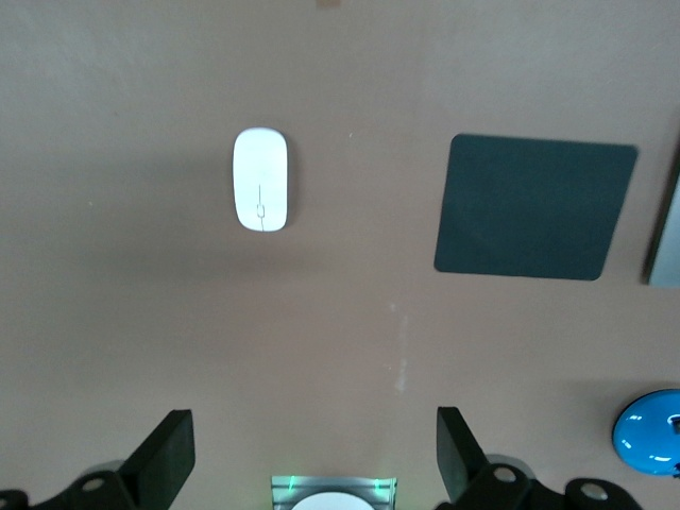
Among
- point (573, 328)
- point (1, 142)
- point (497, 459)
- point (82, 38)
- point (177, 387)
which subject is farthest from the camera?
point (497, 459)

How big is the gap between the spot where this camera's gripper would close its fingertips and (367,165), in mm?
334

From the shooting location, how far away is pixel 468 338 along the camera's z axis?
532mm

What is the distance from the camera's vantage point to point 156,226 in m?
0.479

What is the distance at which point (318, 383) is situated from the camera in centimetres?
56.0

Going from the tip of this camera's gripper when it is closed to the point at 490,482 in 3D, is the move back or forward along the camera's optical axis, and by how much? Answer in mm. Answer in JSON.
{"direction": "back", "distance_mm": 64}

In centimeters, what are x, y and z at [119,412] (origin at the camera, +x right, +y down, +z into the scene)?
(-31.9, 21.8, 58.1)

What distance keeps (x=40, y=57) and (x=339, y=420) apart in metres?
0.553

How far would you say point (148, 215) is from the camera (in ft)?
1.554

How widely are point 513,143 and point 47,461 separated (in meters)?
0.782

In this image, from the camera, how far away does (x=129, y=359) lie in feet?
1.796

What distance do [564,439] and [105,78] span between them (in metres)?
0.743

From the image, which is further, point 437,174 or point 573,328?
point 573,328

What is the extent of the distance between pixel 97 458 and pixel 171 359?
0.746 ft

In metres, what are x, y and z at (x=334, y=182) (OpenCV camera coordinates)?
(-0.010, -0.086, 0.459)

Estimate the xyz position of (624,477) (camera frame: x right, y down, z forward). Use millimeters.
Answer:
(427, 331, 621)

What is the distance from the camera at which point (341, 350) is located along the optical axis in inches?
21.27

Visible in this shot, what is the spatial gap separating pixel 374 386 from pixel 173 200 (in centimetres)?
34.9

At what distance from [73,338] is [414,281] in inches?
17.68

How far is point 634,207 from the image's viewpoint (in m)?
0.466

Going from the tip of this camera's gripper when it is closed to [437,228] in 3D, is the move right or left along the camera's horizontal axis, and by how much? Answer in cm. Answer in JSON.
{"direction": "right", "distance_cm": 11.9}

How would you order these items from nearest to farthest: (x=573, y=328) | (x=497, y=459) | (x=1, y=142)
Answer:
(x=1, y=142) → (x=573, y=328) → (x=497, y=459)

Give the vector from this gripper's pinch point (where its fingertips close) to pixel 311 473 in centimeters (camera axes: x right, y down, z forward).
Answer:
(-3.8, 26.3, 45.8)

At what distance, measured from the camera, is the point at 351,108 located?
430 millimetres

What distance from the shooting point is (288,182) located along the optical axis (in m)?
0.459

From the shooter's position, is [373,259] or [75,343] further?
[75,343]
